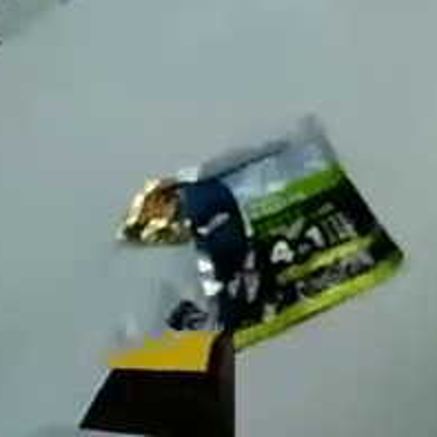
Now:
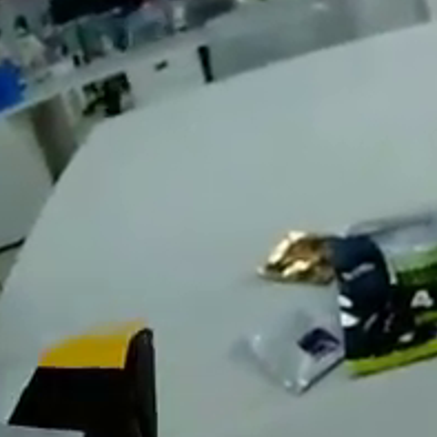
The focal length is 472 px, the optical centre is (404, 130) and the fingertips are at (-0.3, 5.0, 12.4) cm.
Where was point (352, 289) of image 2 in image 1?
[209, 246]
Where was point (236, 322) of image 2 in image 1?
[109, 302]
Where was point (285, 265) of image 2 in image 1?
[142, 224]
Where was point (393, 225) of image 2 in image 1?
[244, 160]
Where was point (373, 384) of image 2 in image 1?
[248, 360]
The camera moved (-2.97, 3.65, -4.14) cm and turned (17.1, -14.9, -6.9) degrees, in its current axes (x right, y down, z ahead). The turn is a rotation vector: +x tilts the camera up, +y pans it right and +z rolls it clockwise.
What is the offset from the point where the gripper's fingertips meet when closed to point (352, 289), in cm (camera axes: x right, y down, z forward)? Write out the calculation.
Same point in image 1: (209, 246)
Lens distortion: noticeable, but triangulation still works here
Corrected for the turn = (209, 246) rotated by (-17.1, 14.9, 6.9) degrees = (307, 377)
Parallax in y = 377 - 289 = 88 px
Pixels from centre = 377 - 130 = 247 px
Depth = (focal length * move down - pixels from centre * move ahead) / parallax = (472 * 3.65 - 247 * (-4.14)) / 88 = (1722.8 - (-1022.58)) / 88 = 2745.38 / 88 = 31.2 cm
Right of the camera ≈ -3.6 cm
Down from the camera ≈ 11.0 cm
Offset = (right, down, depth) - fingertips = (-3.6, 11.0, 31.2) - (-0.3, 5.0, 12.4) = (-3.3, 6.0, 18.8) cm
Between the fingers? no
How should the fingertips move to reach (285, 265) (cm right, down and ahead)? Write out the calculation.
Same point in image 1: (142, 224)
Lens distortion: noticeable, but triangulation still works here
Corrected for the turn = (142, 224) rotated by (-17.1, 14.9, 6.9) degrees = (252, 339)
Parallax in y = 339 - 265 = 74 px
Pixels from centre = 339 - 130 = 209 px
Depth = (focal length * move down - pixels from centre * move ahead) / parallax = (472 * 3.65 - 209 * (-4.14)) / 74 = (1722.8 - (-865.26)) / 74 = 2588.06 / 74 = 35.0 cm
Right of the camera ≈ -9.3 cm
Down from the camera ≈ 10.5 cm
Offset = (right, down, depth) - fingertips = (-9.3, 10.5, 35.0) - (-0.3, 5.0, 12.4) = (-9.0, 5.5, 22.6) cm
Between the fingers? no
